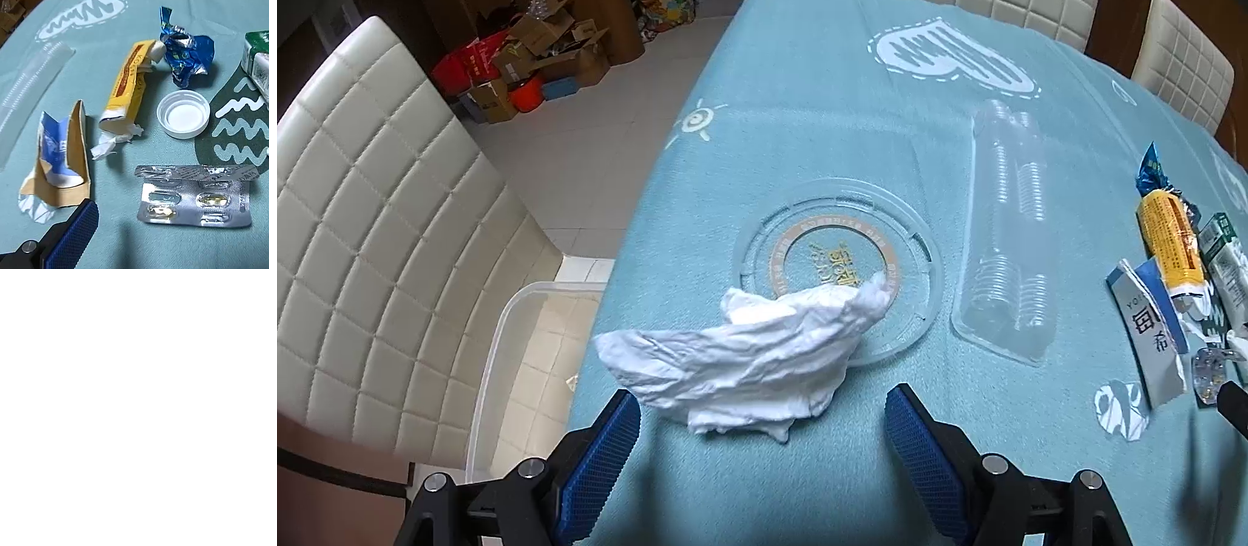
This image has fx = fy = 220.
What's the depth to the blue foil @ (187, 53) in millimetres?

176 millimetres

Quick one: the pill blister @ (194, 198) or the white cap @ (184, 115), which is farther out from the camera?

the white cap

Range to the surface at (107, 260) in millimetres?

131 millimetres

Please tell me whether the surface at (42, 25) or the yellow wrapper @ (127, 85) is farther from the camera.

the surface at (42, 25)

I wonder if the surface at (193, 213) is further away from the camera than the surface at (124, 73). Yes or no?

no

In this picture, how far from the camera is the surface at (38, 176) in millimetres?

148 millimetres

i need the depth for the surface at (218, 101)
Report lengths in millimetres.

171 millimetres

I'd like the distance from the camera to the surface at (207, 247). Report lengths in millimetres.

119 millimetres

